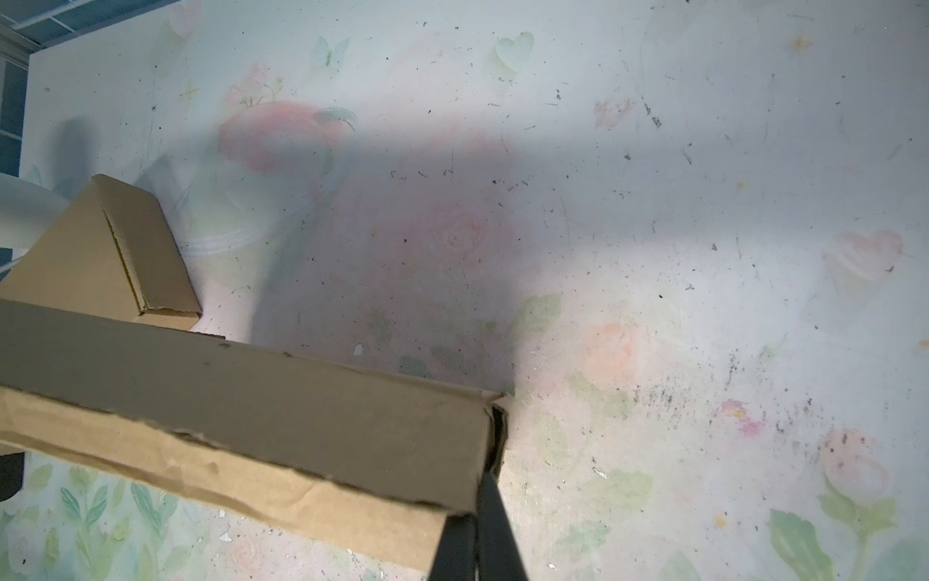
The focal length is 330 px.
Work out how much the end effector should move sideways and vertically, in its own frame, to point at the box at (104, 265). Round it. 37 cm left / 3 cm down
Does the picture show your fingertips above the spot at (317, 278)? no
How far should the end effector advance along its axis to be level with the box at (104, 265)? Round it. 26 cm
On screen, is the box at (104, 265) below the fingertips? no
